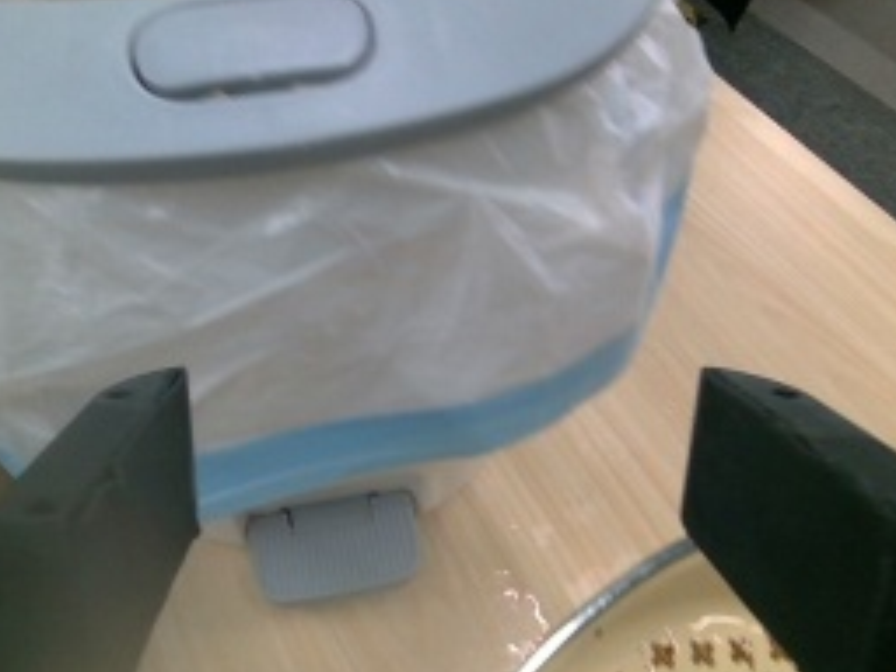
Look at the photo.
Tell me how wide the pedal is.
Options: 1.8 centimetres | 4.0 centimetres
4.0 centimetres
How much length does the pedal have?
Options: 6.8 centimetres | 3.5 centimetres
6.8 centimetres
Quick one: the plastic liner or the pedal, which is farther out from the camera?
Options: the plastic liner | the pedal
the pedal
